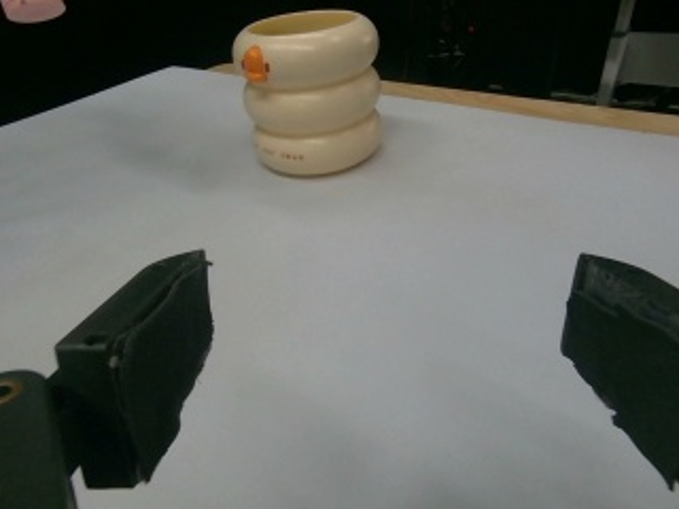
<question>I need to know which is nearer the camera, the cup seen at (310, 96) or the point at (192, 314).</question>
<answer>the point at (192, 314)</answer>
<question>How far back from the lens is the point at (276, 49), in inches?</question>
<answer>roughly 11.4 inches</answer>
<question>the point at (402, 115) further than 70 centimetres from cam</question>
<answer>no</answer>
